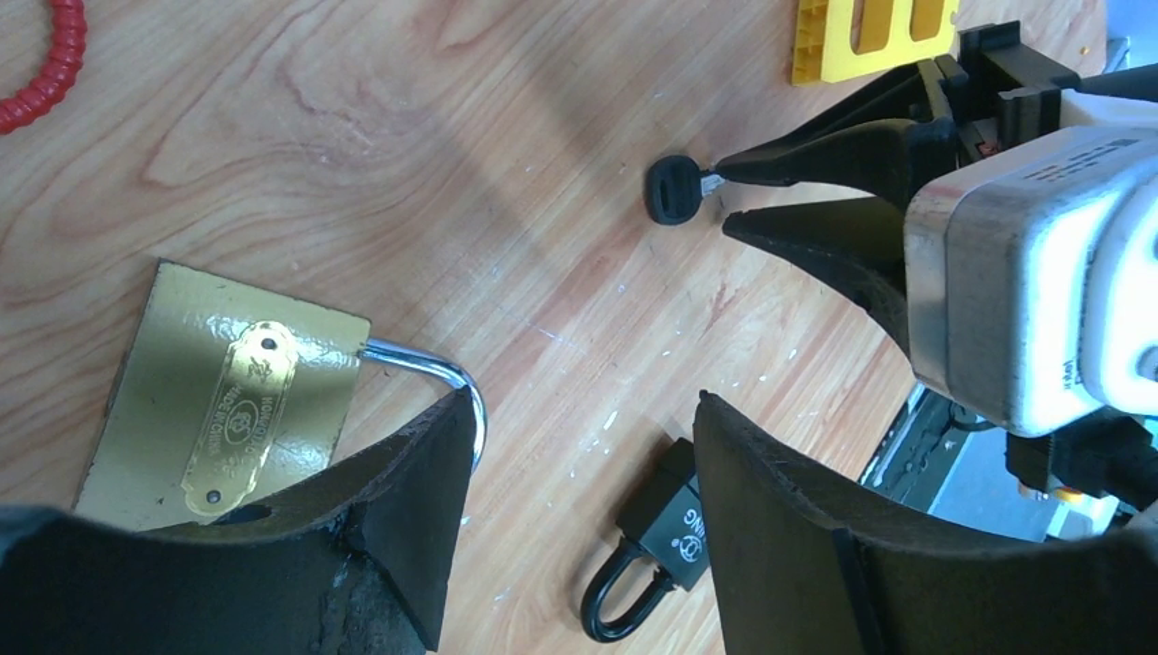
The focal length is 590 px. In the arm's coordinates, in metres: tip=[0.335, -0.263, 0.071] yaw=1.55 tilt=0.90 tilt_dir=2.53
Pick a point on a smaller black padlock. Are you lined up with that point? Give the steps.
Smaller black padlock: at (661, 517)
Where the gripper would land, going straight down: (476, 355)
Gap right in the image ≈ 0.074 m
Gap up in the image ≈ -0.073 m
Image right, in the arm's axes = (cos(yaw), sin(yaw)) = (cos(1.55), sin(1.55)) = (0.021, 1.000)
Image up, in the arm's axes = (-sin(yaw), cos(yaw)) = (-1.000, 0.021)
Move = gap right · image right + gap up · image up = 0.074 · (0.021, 1.000) + (-0.073) · (-1.000, 0.021) = (0.075, 0.072) m
New position = tip + move = (0.335, -0.263) + (0.075, 0.072) = (0.410, -0.191) m
Length of the move = √(0.075² + 0.072²) = 0.104 m
Lined up (within 0.02 m)? 0.104 ≥ 0.02, so no
